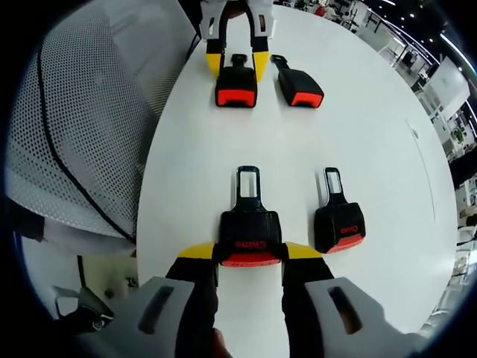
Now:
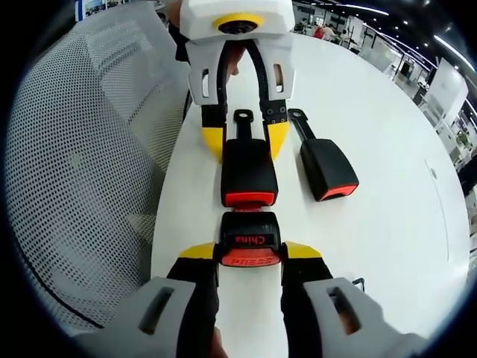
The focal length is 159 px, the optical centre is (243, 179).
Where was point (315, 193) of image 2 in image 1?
[288, 100]
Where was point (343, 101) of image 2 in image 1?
[325, 59]
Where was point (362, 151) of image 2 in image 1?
[336, 90]
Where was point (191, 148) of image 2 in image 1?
[193, 75]
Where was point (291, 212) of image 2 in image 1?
[269, 110]
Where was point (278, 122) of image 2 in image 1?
[261, 51]
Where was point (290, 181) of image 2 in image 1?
[268, 94]
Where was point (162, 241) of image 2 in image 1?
[165, 129]
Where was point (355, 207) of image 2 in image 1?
[325, 119]
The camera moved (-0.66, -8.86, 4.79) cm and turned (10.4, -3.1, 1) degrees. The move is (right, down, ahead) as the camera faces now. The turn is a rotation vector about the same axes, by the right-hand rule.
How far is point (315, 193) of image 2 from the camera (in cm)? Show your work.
Match in image 1: (288, 100)
Lens distortion: too large to triangulate
Depth ≈ 15.5 cm
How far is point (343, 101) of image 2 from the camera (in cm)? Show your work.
Match in image 1: (325, 59)
Lens distortion: too large to triangulate
Depth ≈ 29.2 cm
